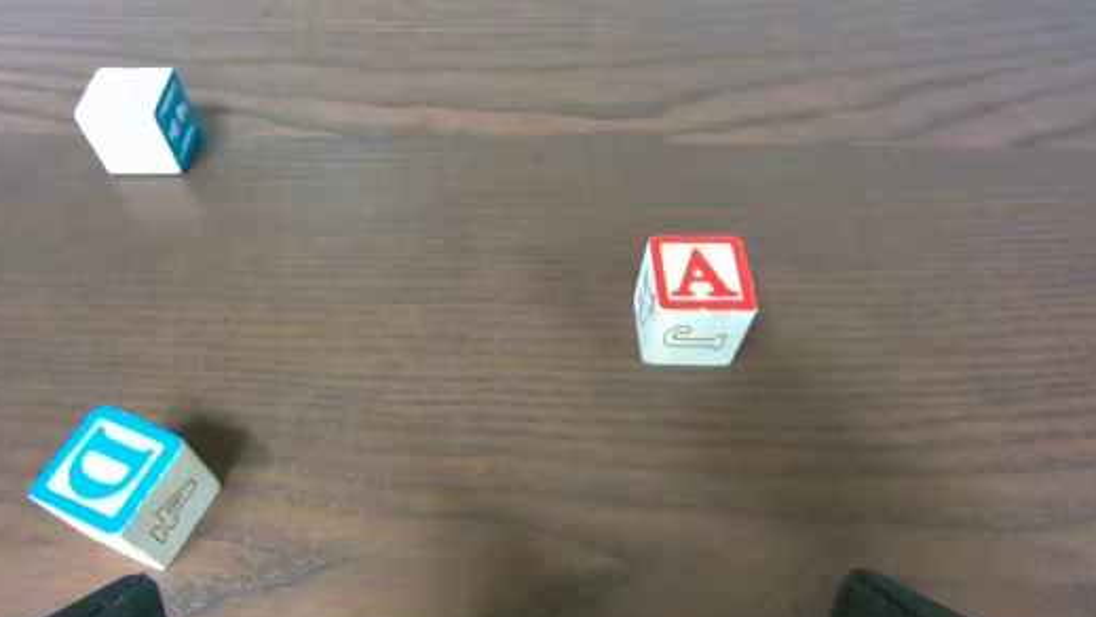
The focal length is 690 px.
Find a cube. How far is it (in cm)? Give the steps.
Location: (136, 115)
Edge pixels: (137, 68), (137, 174)
Size in the image = 174 - 68 = 106 px
True size ≈ 4.0 cm
Distance = focal length × true size / size in the image = 690 × 4.0 / 106 = 26.0 cm
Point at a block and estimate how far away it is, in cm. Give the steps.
Location: (125, 484)
Edge pixels: (66, 444), (195, 525)
Size in the image = √((195 - 66)² + (525 - 444)²) = 152 px
True size ≈ 4.0 cm
Distance = focal length × true size / size in the image = 690 × 4.0 / 152 = 18.2 cm
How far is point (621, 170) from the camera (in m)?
0.27
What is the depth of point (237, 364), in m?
0.23
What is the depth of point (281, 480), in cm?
20.6
